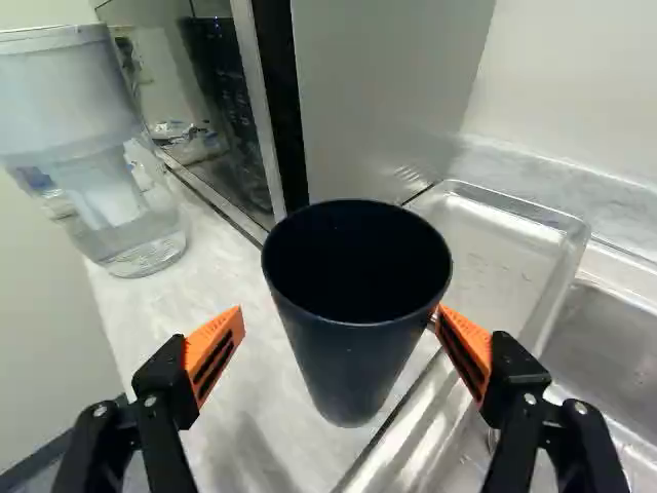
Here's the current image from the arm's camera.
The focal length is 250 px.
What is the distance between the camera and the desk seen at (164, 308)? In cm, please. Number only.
30.3

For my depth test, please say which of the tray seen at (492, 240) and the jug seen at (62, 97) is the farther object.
tray

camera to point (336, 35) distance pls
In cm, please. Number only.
18.4

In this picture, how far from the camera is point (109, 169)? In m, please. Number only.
0.248

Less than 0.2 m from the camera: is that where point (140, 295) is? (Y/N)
N

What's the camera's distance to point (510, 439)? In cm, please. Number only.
8.9

